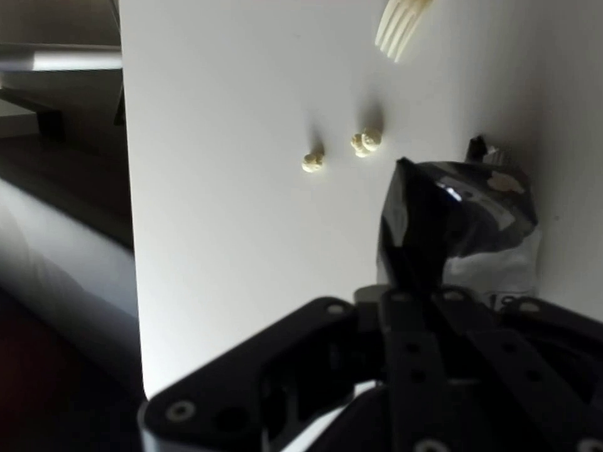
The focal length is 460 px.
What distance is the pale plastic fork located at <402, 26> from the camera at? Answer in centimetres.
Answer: Roughly 28.5 centimetres
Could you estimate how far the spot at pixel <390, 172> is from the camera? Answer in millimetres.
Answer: Roughly 327 millimetres
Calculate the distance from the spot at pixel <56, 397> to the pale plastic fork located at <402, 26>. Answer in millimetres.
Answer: Roughly 1353 millimetres
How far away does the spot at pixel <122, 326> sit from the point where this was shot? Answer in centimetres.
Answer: Roughly 119.7 centimetres
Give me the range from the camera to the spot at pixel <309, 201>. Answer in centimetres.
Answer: Roughly 38.0 centimetres
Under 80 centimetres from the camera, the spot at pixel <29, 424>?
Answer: Nope
